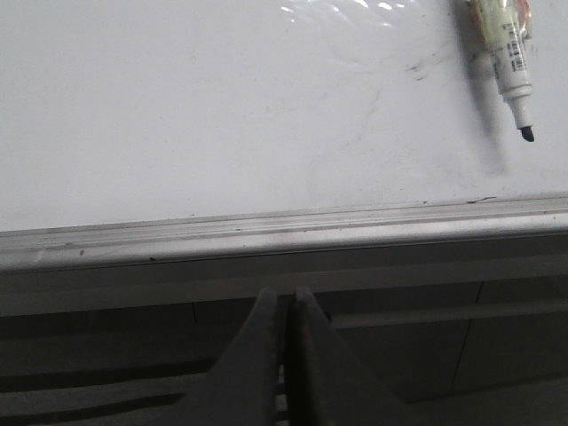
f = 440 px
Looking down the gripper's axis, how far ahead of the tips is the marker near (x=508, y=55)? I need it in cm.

Close to 12.9 centimeters.

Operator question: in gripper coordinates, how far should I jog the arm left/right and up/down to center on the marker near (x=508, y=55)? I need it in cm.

Move 11.2 centimeters to the right and 6.0 centimeters up.

